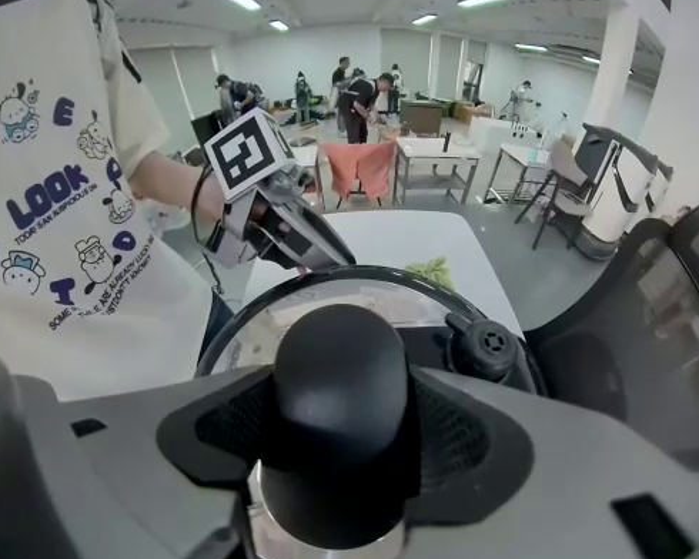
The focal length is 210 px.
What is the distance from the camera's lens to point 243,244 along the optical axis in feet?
0.642

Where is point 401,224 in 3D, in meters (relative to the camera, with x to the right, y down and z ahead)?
(0.145, -0.150, 0.576)

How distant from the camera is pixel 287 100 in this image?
13.761 feet

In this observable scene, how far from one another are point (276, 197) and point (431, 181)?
2249mm

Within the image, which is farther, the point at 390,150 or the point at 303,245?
the point at 390,150

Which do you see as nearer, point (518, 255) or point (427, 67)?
point (518, 255)

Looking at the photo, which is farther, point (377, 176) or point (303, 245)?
point (377, 176)

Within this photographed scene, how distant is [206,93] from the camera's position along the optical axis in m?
3.036

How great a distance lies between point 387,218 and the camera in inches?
23.43

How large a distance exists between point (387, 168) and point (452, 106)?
4948mm

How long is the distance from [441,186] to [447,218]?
1703 mm

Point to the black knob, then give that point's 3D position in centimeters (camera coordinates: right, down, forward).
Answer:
(340, 385), at (-0.4, 4.7, 9.2)

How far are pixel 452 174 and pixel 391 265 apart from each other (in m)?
2.194

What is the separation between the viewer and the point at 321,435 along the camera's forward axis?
0.282 feet

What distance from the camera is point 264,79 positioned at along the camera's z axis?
3.702 m

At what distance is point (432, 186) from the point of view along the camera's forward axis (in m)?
1.965

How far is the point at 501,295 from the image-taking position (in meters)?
0.412

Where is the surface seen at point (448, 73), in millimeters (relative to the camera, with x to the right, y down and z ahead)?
(2654, -5286, 3922)
